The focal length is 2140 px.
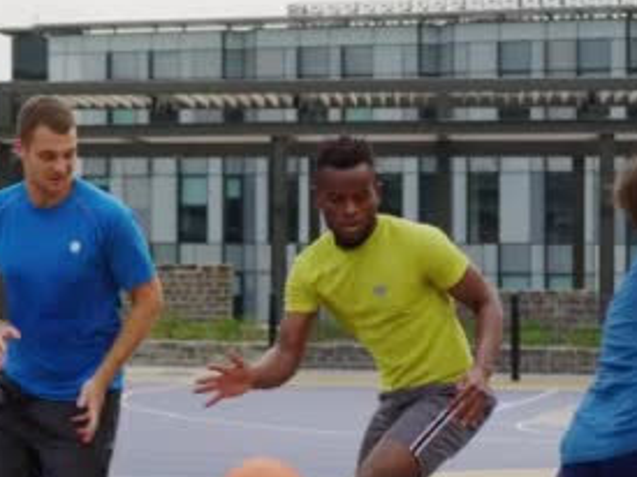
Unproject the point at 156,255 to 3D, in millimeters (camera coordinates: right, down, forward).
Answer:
(-5540, 594, 73040)

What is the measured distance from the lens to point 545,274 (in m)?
69.4

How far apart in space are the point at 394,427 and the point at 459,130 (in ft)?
96.5

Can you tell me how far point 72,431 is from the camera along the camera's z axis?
7646 millimetres

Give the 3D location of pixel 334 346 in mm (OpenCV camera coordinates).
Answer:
(258, 1724, 34346)

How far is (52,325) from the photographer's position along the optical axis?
7642 mm

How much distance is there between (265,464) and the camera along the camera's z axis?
7.86 metres

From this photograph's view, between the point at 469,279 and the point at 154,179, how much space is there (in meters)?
63.6

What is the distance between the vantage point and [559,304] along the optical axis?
38.0 m

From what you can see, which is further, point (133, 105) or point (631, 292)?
point (133, 105)

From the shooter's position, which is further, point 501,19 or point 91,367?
point 501,19

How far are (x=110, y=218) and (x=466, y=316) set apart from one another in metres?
26.4

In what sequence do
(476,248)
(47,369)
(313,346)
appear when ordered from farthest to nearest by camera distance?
(476,248), (313,346), (47,369)

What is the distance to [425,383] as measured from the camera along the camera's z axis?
25.8ft

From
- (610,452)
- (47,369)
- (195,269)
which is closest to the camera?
(610,452)

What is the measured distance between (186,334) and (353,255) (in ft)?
94.9

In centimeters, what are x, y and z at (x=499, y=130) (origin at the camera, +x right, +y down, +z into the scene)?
(306, -183, 3668)

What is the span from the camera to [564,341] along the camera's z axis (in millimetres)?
34129

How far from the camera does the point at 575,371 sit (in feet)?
108

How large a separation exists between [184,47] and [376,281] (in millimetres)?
66295

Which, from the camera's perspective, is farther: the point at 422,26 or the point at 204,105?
the point at 422,26

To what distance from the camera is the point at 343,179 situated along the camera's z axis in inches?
300

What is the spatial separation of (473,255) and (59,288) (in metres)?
61.6
